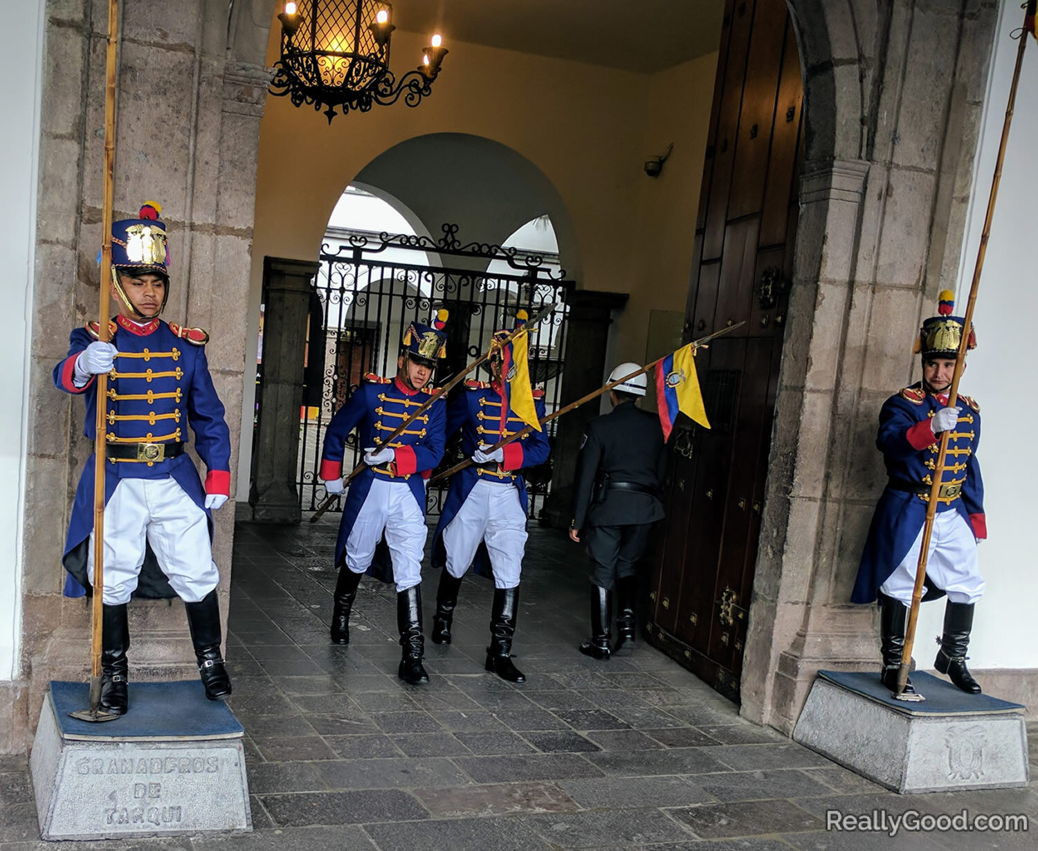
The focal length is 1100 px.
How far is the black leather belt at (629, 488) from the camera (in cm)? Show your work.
Edge pixels: (606, 484), (658, 491)
True span ≈ 28.0 cm
Apparent span = sqrt((658 - 606)^2 + (491 - 484)^2) = 52 px
Distance = focal length * true span / apparent span = 1100 * 28.0 / 52 = 592.3 cm
